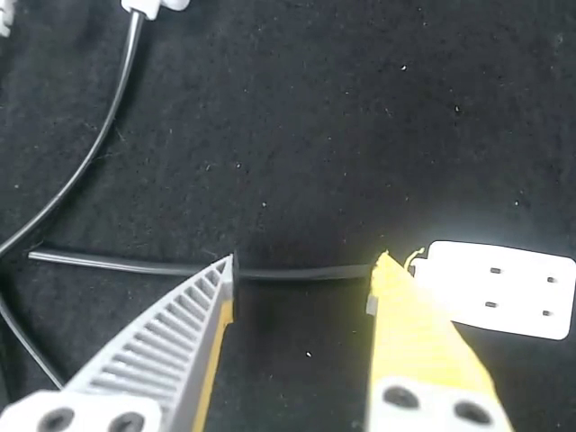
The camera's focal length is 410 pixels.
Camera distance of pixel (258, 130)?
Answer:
15.4cm
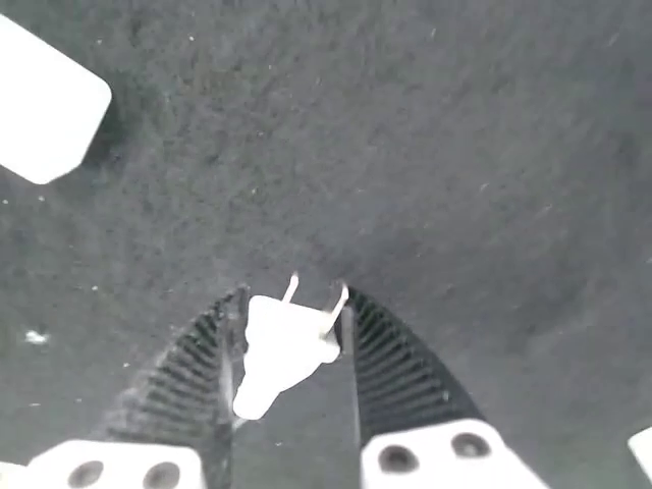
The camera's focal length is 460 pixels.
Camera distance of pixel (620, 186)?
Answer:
15.2cm
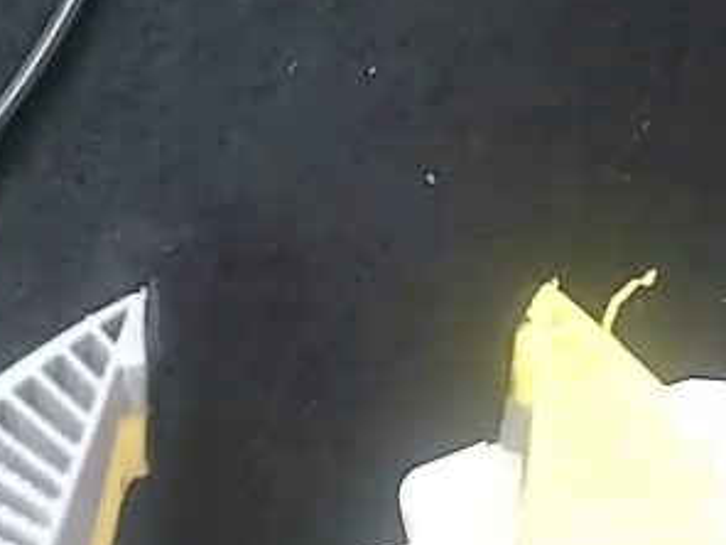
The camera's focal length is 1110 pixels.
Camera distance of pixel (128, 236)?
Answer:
14.6cm
